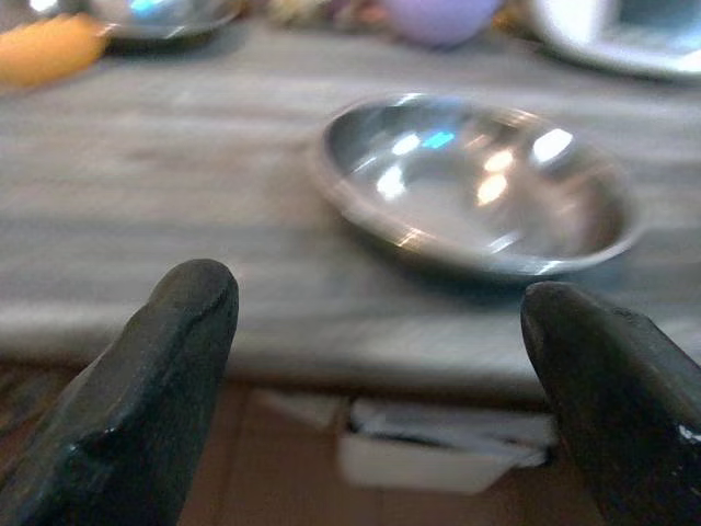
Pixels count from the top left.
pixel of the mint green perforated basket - mint green perforated basket not found
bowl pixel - 472,186
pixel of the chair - chair not found
